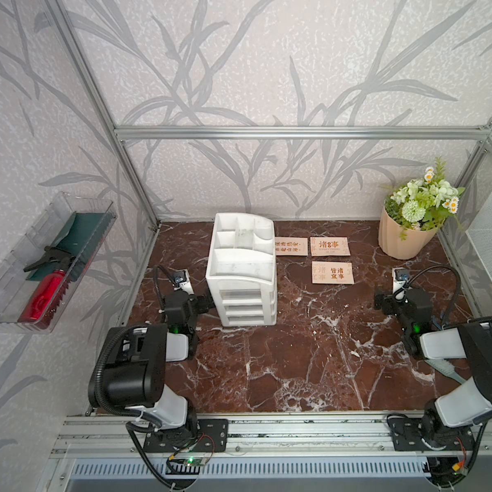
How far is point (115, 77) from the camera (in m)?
0.849
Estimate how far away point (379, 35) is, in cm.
78.1
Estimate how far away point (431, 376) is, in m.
0.849
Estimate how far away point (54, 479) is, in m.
0.706
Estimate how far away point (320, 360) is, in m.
0.878
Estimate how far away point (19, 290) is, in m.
0.646
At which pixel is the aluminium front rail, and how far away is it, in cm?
(349, 436), 76.3 cm
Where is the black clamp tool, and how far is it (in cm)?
(65, 258), 66.7 cm
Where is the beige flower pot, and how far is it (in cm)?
(391, 244), 103.9 cm
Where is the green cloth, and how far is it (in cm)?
(80, 237), 75.2 cm
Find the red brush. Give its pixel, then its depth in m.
(45, 303), 0.591 m
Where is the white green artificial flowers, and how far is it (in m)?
(424, 203), 0.842 m
